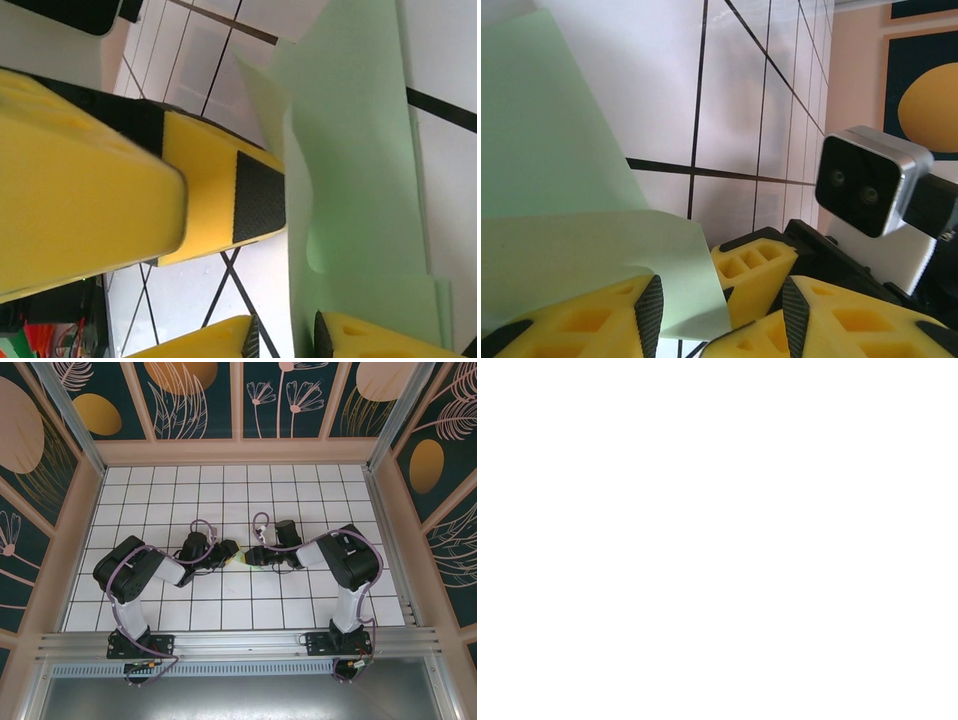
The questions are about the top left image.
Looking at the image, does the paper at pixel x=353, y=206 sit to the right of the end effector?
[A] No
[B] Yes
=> [B]
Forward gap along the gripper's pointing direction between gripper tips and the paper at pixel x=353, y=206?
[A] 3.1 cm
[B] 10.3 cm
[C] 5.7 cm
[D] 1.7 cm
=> [A]
